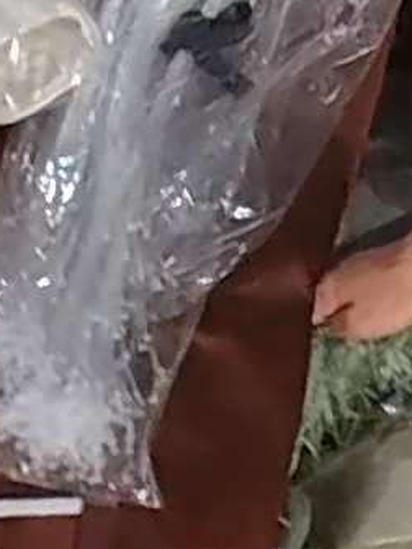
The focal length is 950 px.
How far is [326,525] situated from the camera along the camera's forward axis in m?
0.641

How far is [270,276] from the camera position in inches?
23.41

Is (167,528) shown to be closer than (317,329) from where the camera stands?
Yes

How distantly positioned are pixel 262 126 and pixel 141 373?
0.561 feet

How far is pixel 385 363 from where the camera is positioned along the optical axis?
0.621 meters

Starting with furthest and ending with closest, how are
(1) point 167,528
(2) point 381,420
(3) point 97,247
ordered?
(2) point 381,420 → (3) point 97,247 → (1) point 167,528

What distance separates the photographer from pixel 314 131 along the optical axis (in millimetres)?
625

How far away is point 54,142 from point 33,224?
54 millimetres

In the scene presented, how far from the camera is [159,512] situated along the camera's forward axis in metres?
0.526

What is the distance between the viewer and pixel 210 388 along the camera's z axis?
21.88 inches

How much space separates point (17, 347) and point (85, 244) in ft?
0.253

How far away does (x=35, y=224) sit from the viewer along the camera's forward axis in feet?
2.003

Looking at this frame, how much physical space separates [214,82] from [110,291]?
0.519ft

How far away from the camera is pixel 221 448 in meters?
0.548

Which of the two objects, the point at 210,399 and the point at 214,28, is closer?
the point at 210,399

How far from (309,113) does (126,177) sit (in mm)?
127

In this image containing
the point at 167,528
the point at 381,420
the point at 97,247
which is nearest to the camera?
the point at 167,528

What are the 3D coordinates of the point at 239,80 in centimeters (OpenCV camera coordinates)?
(2.2, -12.5, 63.0)

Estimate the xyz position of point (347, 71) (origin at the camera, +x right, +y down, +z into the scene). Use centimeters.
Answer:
(9.3, -13.3, 63.2)

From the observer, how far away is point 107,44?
640 mm

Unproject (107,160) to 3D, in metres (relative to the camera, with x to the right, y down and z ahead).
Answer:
(-0.062, -0.070, 0.606)

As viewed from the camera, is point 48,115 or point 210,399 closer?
point 210,399

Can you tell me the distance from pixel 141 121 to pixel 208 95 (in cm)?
4.7
